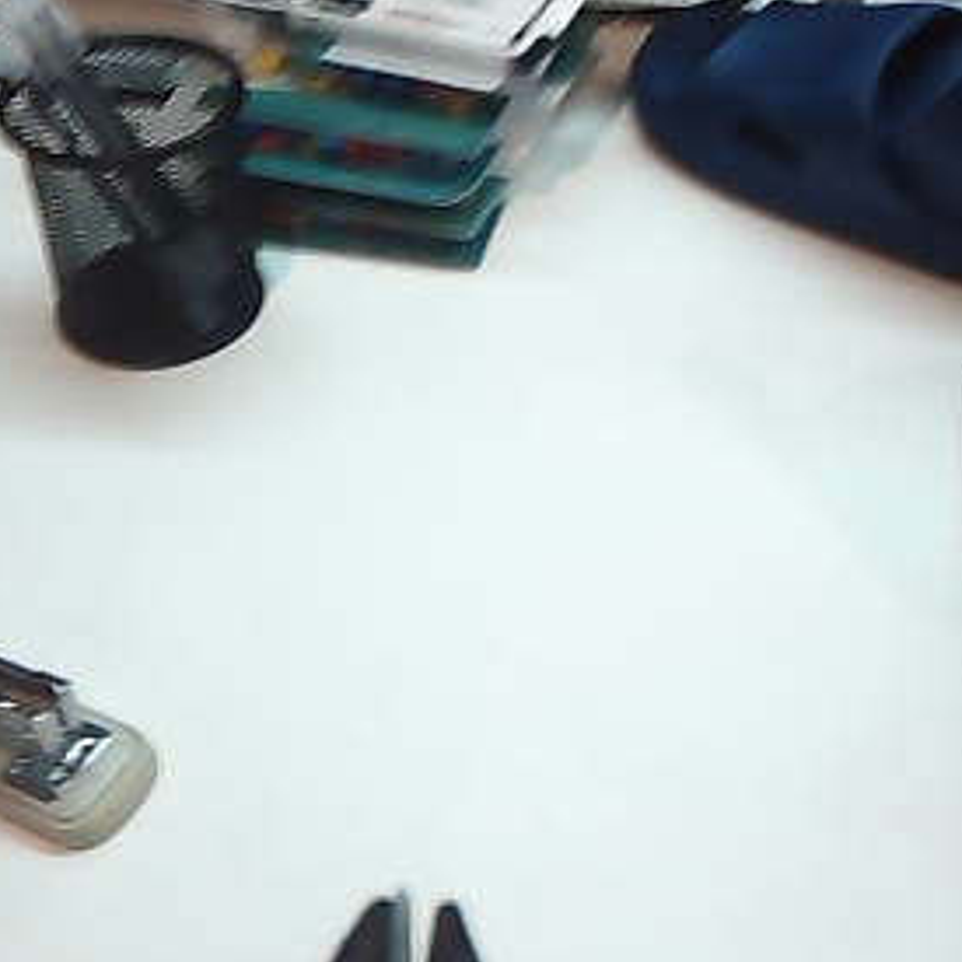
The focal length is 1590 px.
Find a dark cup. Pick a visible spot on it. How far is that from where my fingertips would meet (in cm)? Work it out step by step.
Where the fingertips would meet: at (413, 942), depth ≈ 9.6 cm
Dark cup: at (148, 243), depth ≈ 59.1 cm
Forward = object depth - fingertip depth = 59.1 - 9.6 = 49.5 cm
Right of the fingertips ≈ -14.5 cm
Down from the fingertips ≈ -6.7 cm
Total distance = √(forward² + right² + down²) = √(49.5² + (-14.5)² + (-6.7)²) = 52.0 cm
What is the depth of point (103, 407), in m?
0.599
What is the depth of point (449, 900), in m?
0.439
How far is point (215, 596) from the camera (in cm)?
52.8
